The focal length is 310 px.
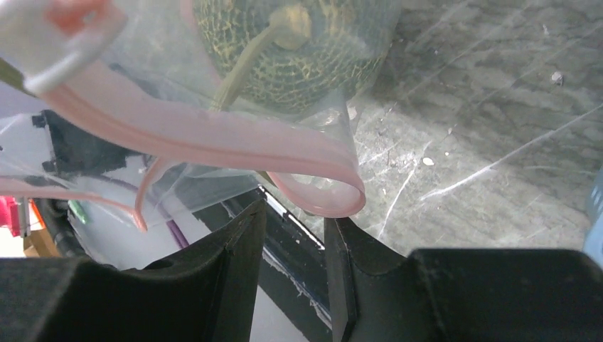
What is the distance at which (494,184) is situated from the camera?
0.220m

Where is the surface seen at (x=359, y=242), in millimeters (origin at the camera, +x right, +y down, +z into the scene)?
(16, 22, 92)

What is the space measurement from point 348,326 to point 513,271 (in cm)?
4.2

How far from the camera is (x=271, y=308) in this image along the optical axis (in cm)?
38.8

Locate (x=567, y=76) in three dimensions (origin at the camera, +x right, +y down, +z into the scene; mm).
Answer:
(159, -57, 186)

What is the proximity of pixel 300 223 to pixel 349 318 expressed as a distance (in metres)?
0.275

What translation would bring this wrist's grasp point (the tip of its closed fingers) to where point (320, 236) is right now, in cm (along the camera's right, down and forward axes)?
(2.0, 5.1, 17.4)

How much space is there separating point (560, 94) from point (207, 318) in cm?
23.2

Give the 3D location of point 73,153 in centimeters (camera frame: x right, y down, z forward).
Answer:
(-25.7, -1.8, 33.6)

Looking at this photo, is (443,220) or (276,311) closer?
(443,220)

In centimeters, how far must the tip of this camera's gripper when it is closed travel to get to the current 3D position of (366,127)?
14.5

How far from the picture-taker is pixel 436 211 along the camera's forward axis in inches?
9.76

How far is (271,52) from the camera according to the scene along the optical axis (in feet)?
0.514

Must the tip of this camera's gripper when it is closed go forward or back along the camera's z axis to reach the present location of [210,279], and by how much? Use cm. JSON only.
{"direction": "back", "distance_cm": 8.4}

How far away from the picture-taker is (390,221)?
27.3cm

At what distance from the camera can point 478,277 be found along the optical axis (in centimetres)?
3.2

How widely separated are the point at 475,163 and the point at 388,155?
0.218 feet

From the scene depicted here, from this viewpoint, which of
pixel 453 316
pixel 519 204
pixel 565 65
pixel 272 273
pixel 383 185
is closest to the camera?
pixel 453 316

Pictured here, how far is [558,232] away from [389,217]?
118 millimetres

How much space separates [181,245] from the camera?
48.2cm

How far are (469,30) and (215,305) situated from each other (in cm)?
23.3

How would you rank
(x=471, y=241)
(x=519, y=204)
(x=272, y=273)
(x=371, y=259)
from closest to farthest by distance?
(x=371, y=259) → (x=519, y=204) → (x=471, y=241) → (x=272, y=273)

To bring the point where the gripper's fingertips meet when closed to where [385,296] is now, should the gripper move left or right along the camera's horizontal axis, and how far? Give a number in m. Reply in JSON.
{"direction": "right", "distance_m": 0.017}

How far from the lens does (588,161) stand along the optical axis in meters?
0.188

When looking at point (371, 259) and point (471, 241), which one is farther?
point (471, 241)

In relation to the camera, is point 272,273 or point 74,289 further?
point 272,273

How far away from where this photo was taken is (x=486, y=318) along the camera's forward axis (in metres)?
0.030
